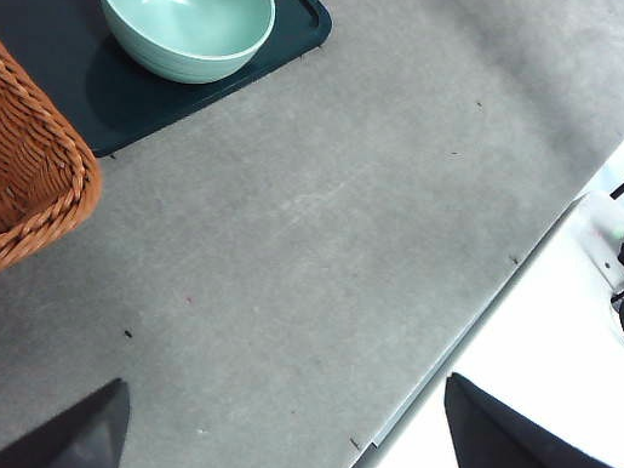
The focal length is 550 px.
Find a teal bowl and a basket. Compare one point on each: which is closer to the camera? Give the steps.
Teal bowl: pixel (192, 24), depth ≈ 43.4 cm
Basket: pixel (9, 173), depth ≈ 32.3 cm
Depths: 32.3 < 43.4
Closer: basket
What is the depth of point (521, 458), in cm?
8.8
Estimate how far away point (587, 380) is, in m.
0.441
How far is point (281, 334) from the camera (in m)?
0.365
